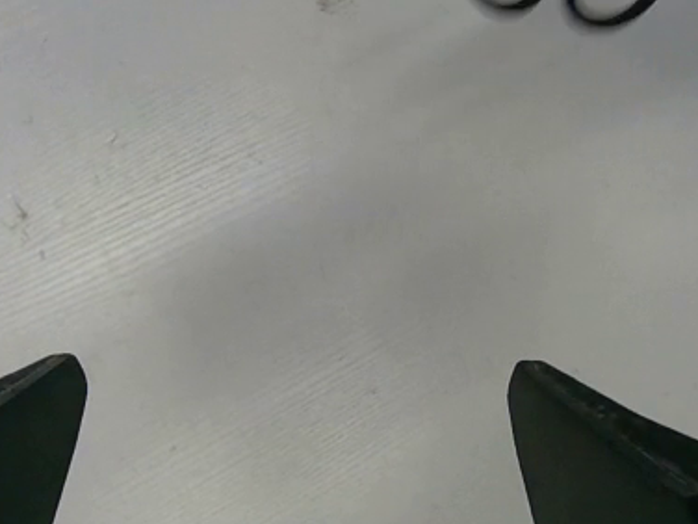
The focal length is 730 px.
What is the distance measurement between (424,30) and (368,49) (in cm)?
3.2

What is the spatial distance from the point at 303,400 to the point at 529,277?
14.5cm

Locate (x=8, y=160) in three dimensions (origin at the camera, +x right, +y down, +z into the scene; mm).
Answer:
(-172, -51, 361)

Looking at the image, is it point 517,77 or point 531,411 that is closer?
point 531,411

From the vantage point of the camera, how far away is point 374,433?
1.322 feet

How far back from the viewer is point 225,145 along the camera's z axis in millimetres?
380

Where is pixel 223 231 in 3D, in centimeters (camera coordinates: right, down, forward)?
(-6.6, -1.6, 38.2)

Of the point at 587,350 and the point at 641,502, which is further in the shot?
the point at 587,350

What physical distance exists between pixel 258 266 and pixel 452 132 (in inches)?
5.03

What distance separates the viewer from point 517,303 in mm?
413

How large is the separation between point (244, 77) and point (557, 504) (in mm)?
306

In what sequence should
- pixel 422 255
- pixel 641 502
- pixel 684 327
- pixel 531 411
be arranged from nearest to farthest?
pixel 641 502 < pixel 531 411 < pixel 422 255 < pixel 684 327

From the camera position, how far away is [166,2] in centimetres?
37.0

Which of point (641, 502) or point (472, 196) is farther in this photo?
point (472, 196)

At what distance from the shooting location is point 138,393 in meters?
0.379

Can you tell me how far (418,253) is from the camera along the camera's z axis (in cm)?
40.2

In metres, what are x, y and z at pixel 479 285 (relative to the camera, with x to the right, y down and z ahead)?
(0.073, 0.013, 0.409)

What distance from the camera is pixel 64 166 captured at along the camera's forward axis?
1.200 ft

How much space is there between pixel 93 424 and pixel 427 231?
8.15 inches

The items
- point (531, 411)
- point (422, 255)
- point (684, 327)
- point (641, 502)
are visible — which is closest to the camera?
point (641, 502)

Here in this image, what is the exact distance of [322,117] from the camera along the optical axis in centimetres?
38.8

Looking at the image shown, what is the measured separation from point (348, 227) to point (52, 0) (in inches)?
7.41

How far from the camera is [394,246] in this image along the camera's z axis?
39.9 centimetres
